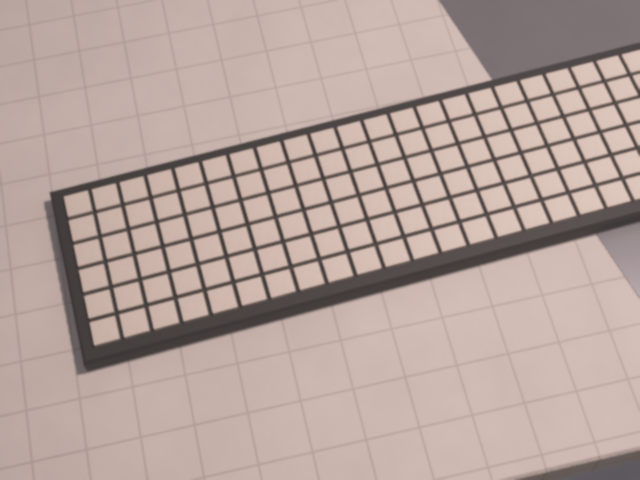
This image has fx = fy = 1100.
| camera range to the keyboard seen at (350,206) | 72.8 cm |
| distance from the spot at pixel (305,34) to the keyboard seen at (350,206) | 16.0 cm |
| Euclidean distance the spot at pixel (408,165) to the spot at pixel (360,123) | 4.7 cm |
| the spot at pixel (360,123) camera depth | 76.1 cm |
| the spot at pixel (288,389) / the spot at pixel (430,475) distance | 10.2 cm |
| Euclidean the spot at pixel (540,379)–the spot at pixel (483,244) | 9.4 cm |
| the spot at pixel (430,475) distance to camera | 66.2 cm |
